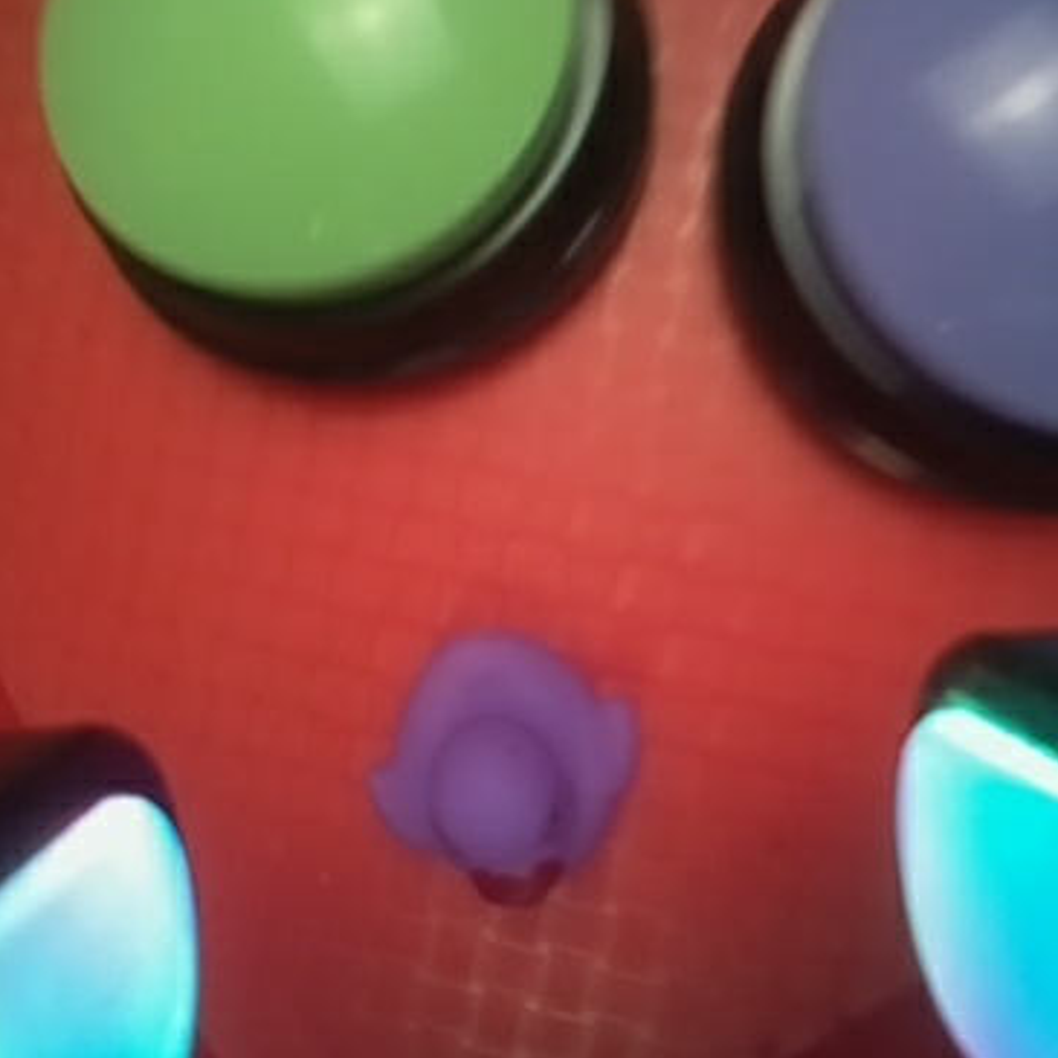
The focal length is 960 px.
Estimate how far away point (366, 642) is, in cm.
14.1
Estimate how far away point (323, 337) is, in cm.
12.8
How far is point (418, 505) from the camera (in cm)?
14.2
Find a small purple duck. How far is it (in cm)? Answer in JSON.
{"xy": [502, 772], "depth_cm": 11.7}
